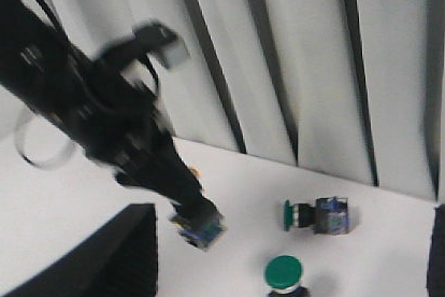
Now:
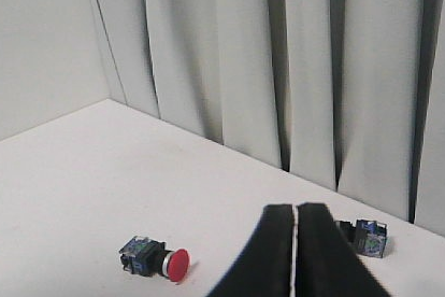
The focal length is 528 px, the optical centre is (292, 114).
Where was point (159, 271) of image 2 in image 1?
hidden
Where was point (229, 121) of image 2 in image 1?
[175, 111]
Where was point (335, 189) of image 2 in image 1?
[296, 164]
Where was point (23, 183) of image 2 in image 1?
out of view
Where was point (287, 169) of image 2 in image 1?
[244, 151]
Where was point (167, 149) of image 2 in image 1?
hidden
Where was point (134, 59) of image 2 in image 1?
hidden
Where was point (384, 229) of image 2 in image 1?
[345, 204]
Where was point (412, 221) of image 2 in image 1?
[377, 184]
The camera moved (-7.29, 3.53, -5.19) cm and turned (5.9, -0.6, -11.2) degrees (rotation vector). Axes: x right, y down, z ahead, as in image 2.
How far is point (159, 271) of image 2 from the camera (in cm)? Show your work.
Match in image 1: hidden, so can't triangulate
Estimated depth ~ 63.0 cm
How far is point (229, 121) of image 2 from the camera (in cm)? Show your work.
Match in image 1: (175, 111)
Lens distortion: small
Without the rotation = (175, 111) rotated by (-5.9, 0.6, 11.2) degrees = (178, 143)
Shift in x = 178 - 229 = -51 px
Pixels from centre = 178 - 292 = -114 px
Depth = (focal length * move right - pixels from centre * move ahead) / shift = (528 * (-7.29) - (-114) * (-5.19)) / (-51) = (-3849.12 - 591.66) / (-51) = -4440.78 / (-51) = 87.1 cm
